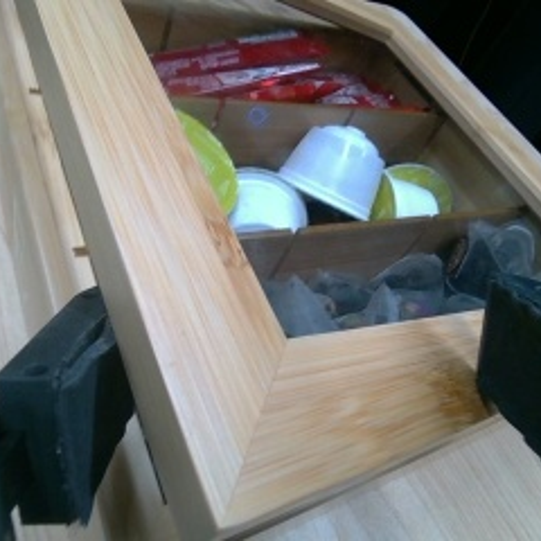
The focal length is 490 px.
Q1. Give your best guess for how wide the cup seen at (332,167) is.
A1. Roughly 3.8 cm.

